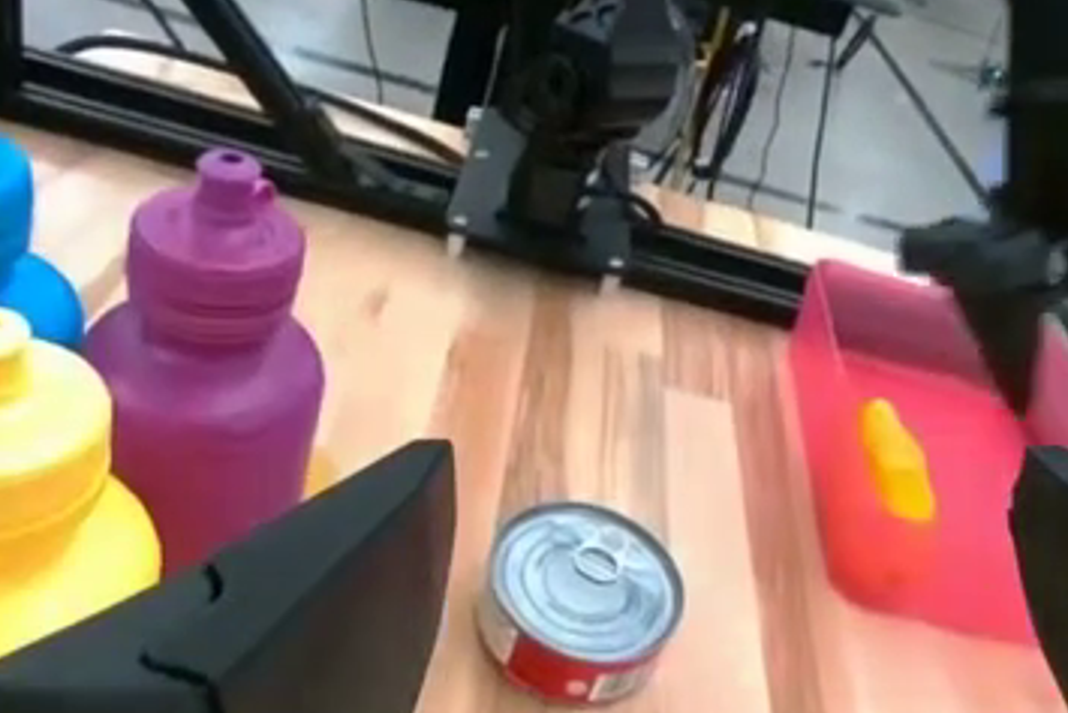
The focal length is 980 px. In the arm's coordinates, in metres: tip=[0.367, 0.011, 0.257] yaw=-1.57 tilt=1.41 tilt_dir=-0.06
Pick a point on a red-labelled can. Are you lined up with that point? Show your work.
Red-labelled can: at (576, 615)
Going straight down, the gripper lands: below the picture
Offset right in the picture ≈ 0.036 m
Offset up in the picture ≈ 0.196 m
Picture right, in the arm's axes = (cos(yaw), sin(yaw)) = (cos(-1.57), sin(-1.57)) = (0.001, -1.000)
Picture up, in the arm's axes = (-sin(yaw), cos(yaw)) = (1.000, 0.001)
Move = offset right × picture right + offset up × picture up = 0.036 × (0.001, -1.000) + 0.196 × (1.000, 0.001) = (0.196, -0.036) m
Target = tip + move = (0.367, 0.011) + (0.196, -0.036) = (0.563, -0.025) m
Distance to move = √(0.196² + (-0.036)²) = 0.199 m
Lined up (within 0.02 m)? 0.199 ≥ 0.02, so no
